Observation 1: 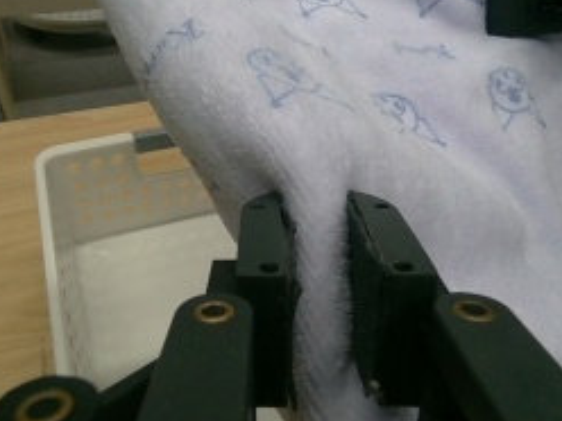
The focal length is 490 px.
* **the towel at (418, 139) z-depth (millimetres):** 162
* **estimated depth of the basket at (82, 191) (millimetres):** 341
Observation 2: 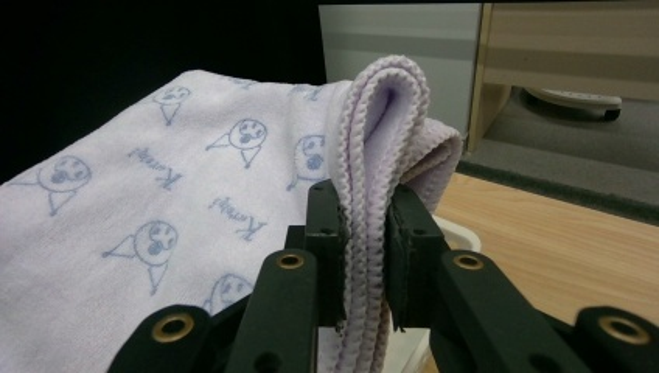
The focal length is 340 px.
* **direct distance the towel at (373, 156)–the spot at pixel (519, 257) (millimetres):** 316
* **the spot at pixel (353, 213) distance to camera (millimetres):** 92
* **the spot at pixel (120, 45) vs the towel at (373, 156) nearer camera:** towel at (373, 156)
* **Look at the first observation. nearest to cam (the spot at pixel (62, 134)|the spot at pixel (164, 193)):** spot at pixel (164, 193)
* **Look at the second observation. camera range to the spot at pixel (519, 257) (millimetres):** 341
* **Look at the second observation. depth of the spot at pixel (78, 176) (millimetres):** 132
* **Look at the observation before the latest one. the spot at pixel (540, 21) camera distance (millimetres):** 188
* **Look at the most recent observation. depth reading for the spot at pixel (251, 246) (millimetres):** 103
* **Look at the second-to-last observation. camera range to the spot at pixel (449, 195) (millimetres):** 145
